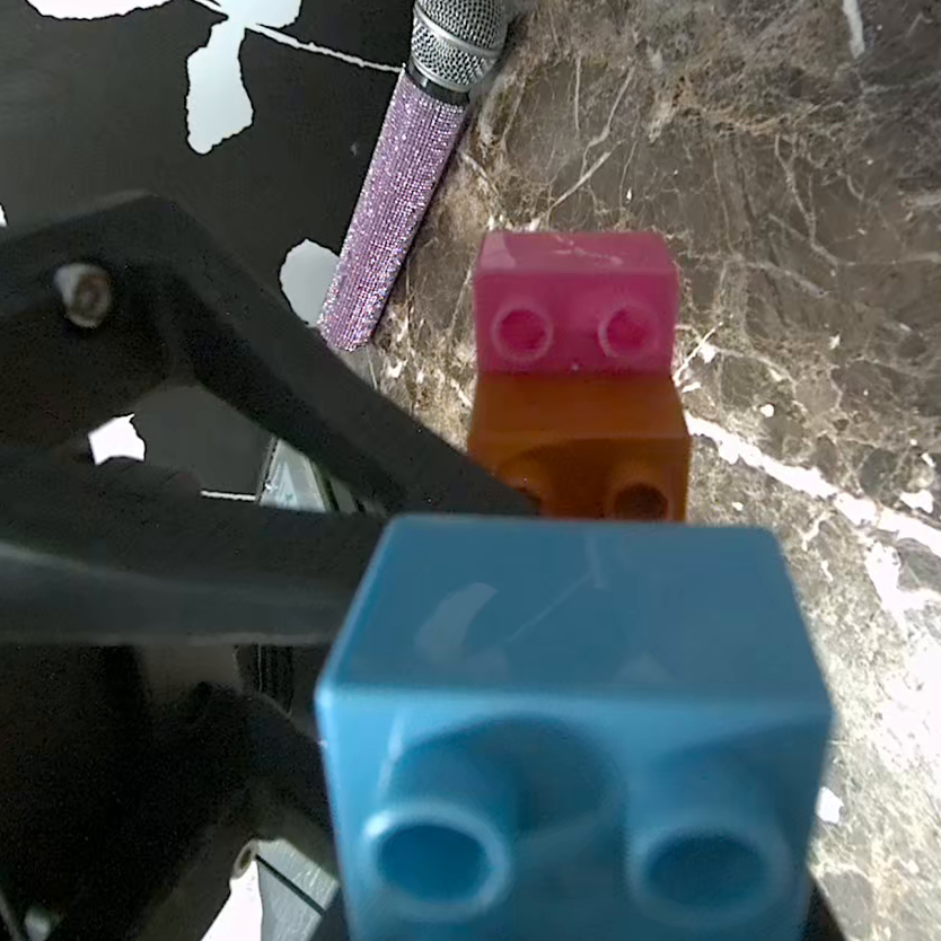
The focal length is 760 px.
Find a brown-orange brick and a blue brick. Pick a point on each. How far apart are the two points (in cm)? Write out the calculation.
Brown-orange brick: pixel (582, 443), depth: about 10.6 cm
Blue brick: pixel (571, 726), depth: about 4.7 cm
Gap across the image: about 1.1 cm
Depth gap = 10.6 - 4.7 = 5.9 cm
Total distance = sqrt(gap across the image^2 + depth gap^2) = sqrt(1.1^2 + 5.9^2) = 6.0 cm
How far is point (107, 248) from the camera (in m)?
0.098
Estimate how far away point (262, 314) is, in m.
0.101
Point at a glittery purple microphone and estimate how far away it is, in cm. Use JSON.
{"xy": [420, 139], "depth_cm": 42.8}
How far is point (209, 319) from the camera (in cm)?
10.0
